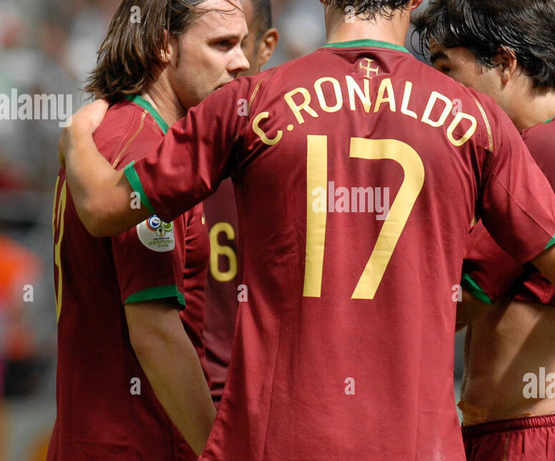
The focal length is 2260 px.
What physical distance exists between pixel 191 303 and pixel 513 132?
1.17 meters

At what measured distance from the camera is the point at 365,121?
4.68 metres

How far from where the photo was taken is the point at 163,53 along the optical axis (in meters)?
5.88

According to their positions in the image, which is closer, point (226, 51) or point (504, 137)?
point (504, 137)

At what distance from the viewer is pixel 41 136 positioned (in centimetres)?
1668

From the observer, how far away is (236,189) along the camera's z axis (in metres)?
4.90

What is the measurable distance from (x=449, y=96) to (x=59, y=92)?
12935 mm

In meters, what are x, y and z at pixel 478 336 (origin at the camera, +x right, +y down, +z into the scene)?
(0.53, 0.28, 5.97)

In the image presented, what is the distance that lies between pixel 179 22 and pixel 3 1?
1345 cm

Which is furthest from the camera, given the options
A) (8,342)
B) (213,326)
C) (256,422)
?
(8,342)

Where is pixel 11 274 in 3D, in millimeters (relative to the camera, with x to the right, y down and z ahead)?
(-1706, 284, 14531)

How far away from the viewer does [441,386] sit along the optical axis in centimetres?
476

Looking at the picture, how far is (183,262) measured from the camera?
5.51 metres

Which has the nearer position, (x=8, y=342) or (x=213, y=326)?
(x=213, y=326)

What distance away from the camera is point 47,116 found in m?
17.2

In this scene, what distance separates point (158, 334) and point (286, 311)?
0.63 meters

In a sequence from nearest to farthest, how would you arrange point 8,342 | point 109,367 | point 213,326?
point 109,367
point 213,326
point 8,342

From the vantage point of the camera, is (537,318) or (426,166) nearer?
(426,166)

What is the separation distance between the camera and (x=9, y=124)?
17.1 meters

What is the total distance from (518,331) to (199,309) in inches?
32.4

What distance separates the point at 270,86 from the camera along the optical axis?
475 centimetres

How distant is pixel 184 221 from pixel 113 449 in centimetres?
58

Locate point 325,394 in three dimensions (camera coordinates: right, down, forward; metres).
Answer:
(0.10, 0.33, 4.62)
